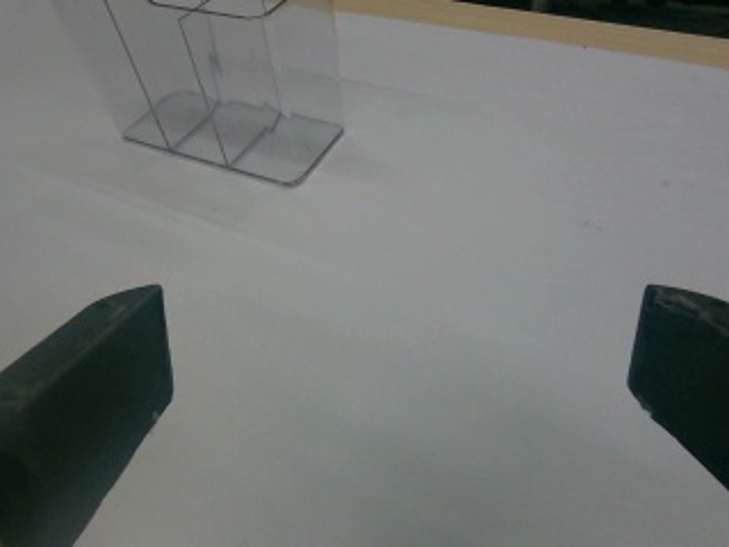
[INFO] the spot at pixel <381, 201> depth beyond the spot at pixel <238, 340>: 48 millimetres
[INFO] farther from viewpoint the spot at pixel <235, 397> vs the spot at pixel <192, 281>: the spot at pixel <192, 281>
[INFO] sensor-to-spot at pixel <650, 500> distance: 152 millimetres
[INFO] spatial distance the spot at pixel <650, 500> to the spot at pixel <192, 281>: 187 millimetres
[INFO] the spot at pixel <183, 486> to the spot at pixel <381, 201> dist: 150 millimetres
